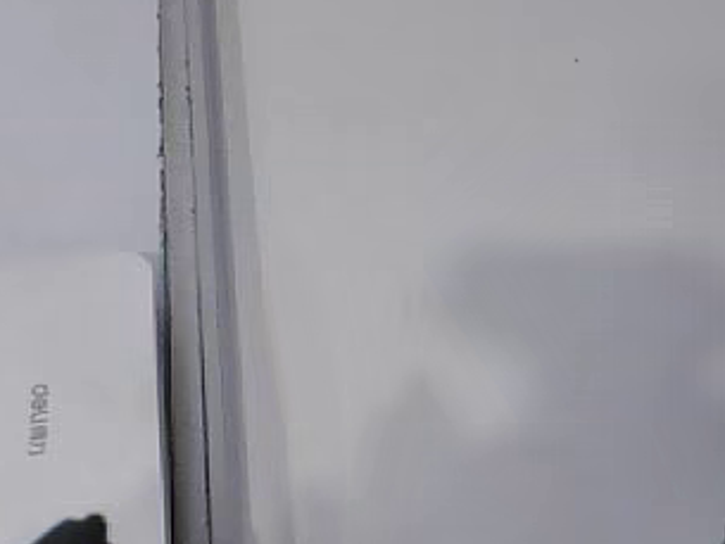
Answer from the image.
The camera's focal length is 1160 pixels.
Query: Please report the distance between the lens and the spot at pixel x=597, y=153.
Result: 445 mm.
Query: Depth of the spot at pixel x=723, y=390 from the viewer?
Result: 369 mm.
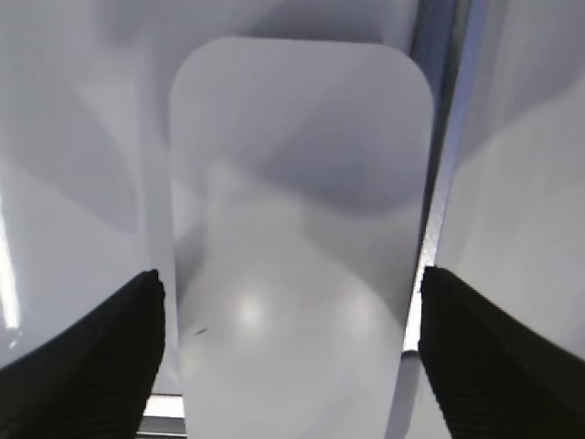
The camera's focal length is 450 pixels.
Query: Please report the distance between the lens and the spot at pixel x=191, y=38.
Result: 133 mm.
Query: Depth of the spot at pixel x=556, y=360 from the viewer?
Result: 76 mm.
